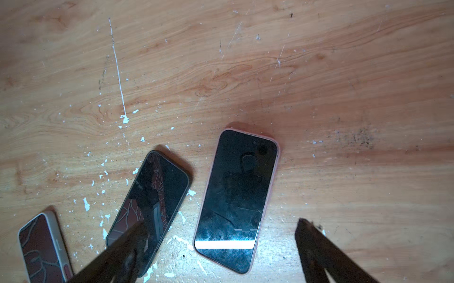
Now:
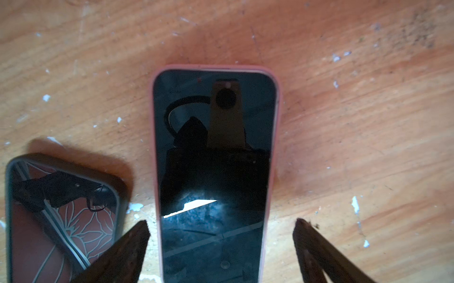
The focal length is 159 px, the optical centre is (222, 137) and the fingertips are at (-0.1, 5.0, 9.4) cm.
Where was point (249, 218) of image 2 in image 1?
[253, 216]
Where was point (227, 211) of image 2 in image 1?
[240, 208]
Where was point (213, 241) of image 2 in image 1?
[229, 225]
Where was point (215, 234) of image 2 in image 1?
[230, 221]
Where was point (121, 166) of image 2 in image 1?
[192, 168]
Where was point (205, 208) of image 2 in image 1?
[229, 203]
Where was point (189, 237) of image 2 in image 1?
[215, 218]
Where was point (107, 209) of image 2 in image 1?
[181, 187]
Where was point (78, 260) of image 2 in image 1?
[154, 219]
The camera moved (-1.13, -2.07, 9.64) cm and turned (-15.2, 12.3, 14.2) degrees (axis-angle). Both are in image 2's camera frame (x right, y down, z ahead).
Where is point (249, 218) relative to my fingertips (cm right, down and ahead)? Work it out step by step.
Match in image 1: (253, 216)
Lens distortion: small
With the camera's turn undone = (253, 216) rotated by (15.2, -12.3, -14.2) degrees = (229, 163)
Parallax in y = 163 - 218 = -55 px
Pixels from centre = 163 - 137 = 26 px
Depth = (focal length × move down - pixels from centre × move ahead) / parallax = (159 × (-2.07) - 26 × 9.64) / (-55) = (-329.13 - 250.64) / (-55) = -579.77 / (-55) = 10.5 cm
Right of the camera ≈ 1.8 cm
Down from the camera ≈ 5.0 cm
Offset = (right, down, depth) - fingertips = (1.8, 5.0, 10.5) - (-0.1, 5.0, 9.4) = (1.9, 0.0, 1.1) cm
If I closed now, would that point be between the fingertips? maybe
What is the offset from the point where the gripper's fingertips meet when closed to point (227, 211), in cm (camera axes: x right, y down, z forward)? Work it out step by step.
Match in image 1: (240, 208)
Lens distortion: small
With the camera's turn undone = (240, 208) rotated by (15.2, -12.3, -14.2) degrees = (216, 160)
Parallax in y = 160 - 211 = -51 px
Pixels from centre = 160 - 137 = 23 px
Depth = (focal length × move down - pixels from centre × move ahead) / parallax = (159 × (-2.07) - 23 × 9.64) / (-51) = (-329.13 - 221.72) / (-51) = -550.85 / (-51) = 10.8 cm
Right of the camera ≈ 0.3 cm
Down from the camera ≈ 4.8 cm
Offset = (right, down, depth) - fingertips = (0.3, 4.8, 10.8) - (-0.1, 5.0, 9.4) = (0.4, -0.2, 1.4) cm
If I closed now, would that point be between the fingertips? maybe
